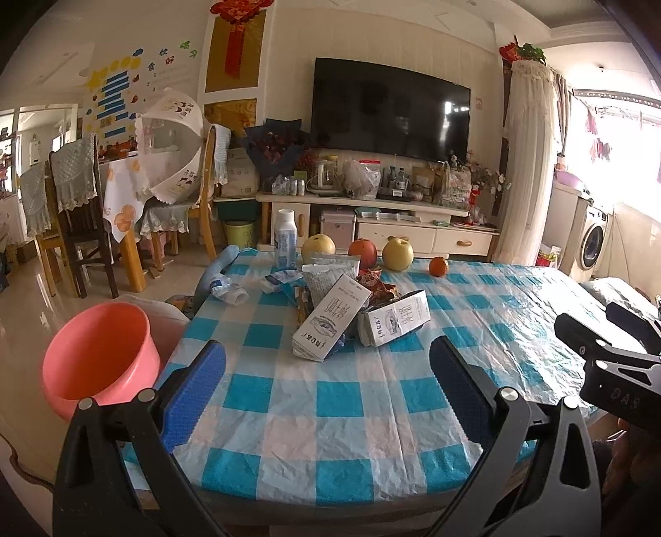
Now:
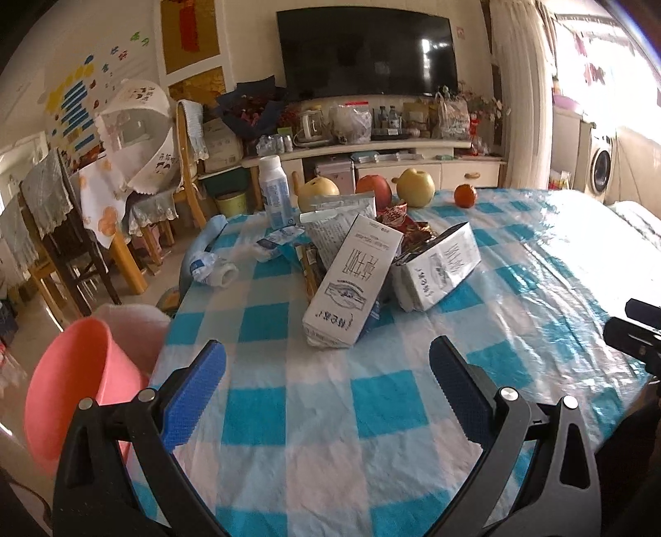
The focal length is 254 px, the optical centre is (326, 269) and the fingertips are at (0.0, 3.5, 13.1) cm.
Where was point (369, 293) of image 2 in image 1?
[339, 328]
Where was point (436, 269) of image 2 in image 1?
[390, 320]
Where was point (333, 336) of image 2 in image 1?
[310, 350]
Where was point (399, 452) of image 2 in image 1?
[340, 429]
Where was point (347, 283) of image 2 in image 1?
[326, 319]
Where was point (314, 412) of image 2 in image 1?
[289, 396]
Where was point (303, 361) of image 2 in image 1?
[287, 364]
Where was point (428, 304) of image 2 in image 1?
[379, 342]
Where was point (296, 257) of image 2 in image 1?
[293, 295]
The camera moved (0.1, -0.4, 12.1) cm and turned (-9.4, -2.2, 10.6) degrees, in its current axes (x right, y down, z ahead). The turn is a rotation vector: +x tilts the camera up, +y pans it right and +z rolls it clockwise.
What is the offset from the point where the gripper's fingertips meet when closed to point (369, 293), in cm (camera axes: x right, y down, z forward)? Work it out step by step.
In image 1: (339, 328)
Lens distortion: small
Without the rotation = (339, 328) rotated by (9.4, 2.2, -10.6) degrees = (355, 281)
Shift in x = 355 − 369 = -14 px
Pixels from centre = 355 − 326 = 29 px
Depth = (focal length × move right − pixels from centre × move ahead) / shift = (254 × 0.1 − 29 × 12.1) / (-14) = (25.4 − 350.9) / (-14) = -325.5 / (-14) = 23.2 cm
Right of the camera = (x − centre x) × depth / focal length = (369 − 326) × 23.2 / 254 = 3.9 cm
Down from the camera = (y − centre y) × depth / focal length = (293 − 269) × 23.2 / 254 = 2.2 cm
Offset = (right, down, depth) − fingertips = (3.9, 2.2, 23.2) − (0.0, 3.5, 13.1) = (3.9, -1.3, 10.1) cm
Between the fingers? no
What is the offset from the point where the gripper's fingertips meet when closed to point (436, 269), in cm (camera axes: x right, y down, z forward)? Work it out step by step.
In image 1: (390, 320)
Lens distortion: too large to triangulate
Depth ≈ 24.9 cm
Right of the camera ≈ 11.6 cm
Down from the camera ≈ 0.0 cm
Offset = (right, down, depth) − fingertips = (11.6, 0.0, 24.9) − (0.0, 3.5, 13.1) = (11.6, -3.5, 11.8) cm
Between the fingers? no
